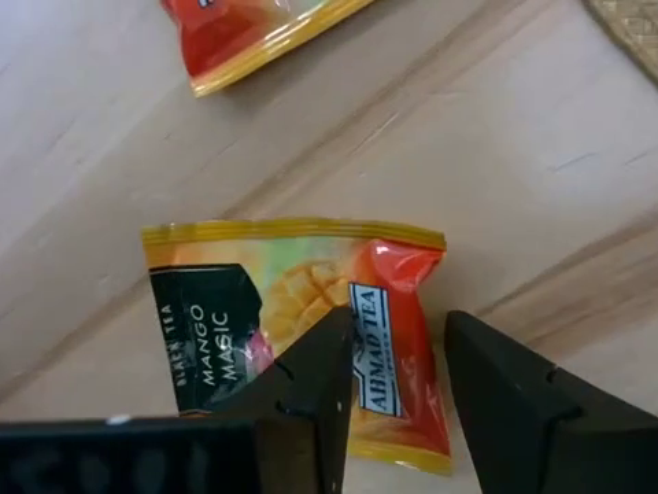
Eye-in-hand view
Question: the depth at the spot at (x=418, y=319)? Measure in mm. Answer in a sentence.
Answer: The range from the camera to the spot at (x=418, y=319) is 102 millimeters.

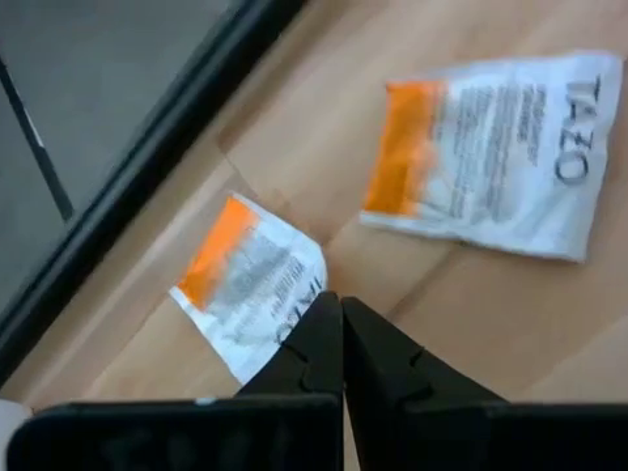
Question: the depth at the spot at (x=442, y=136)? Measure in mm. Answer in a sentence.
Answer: The range from the camera to the spot at (x=442, y=136) is 159 millimeters.

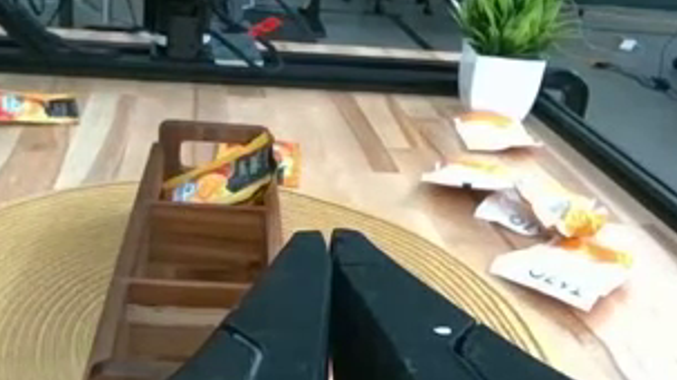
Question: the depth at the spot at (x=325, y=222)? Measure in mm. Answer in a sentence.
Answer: The range from the camera to the spot at (x=325, y=222) is 478 millimeters.

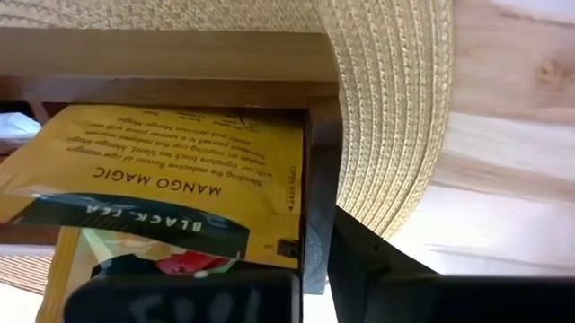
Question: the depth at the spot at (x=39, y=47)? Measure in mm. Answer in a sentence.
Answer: The range from the camera to the spot at (x=39, y=47) is 80 millimeters.

